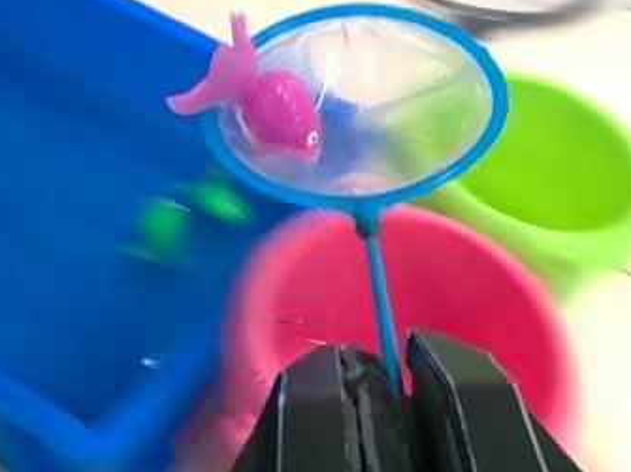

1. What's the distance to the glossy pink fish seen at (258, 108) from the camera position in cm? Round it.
Somewhere near 19cm.
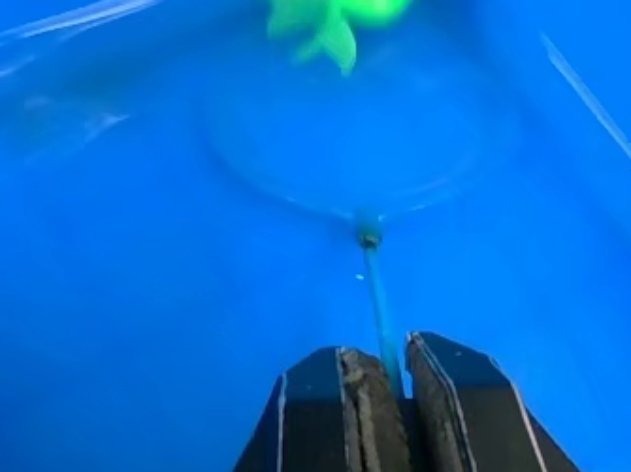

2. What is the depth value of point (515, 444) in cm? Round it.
Its depth is about 7cm.
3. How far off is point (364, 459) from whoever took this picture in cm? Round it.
7cm.
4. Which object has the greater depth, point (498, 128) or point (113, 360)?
Point (498, 128) is the more distant one.
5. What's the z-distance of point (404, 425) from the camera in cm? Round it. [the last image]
8cm.
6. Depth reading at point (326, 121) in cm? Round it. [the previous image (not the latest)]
The depth is 19cm.
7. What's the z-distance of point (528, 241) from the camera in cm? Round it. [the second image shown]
It's 16cm away.
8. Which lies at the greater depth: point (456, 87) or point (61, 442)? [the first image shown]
Point (61, 442) is farther.
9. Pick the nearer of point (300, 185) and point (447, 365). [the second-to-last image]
Looks like point (447, 365).
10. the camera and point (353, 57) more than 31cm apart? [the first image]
Nope
